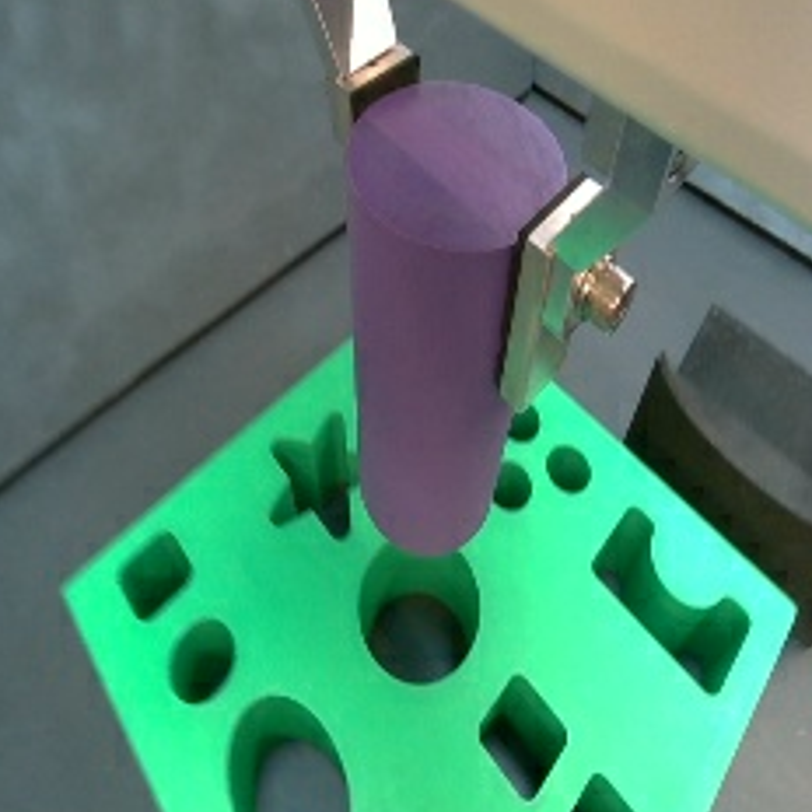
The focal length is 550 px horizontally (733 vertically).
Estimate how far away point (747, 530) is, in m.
0.28
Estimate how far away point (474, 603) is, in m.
0.25
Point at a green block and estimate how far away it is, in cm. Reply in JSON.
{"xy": [222, 568], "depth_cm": 24.4}
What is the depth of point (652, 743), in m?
0.21
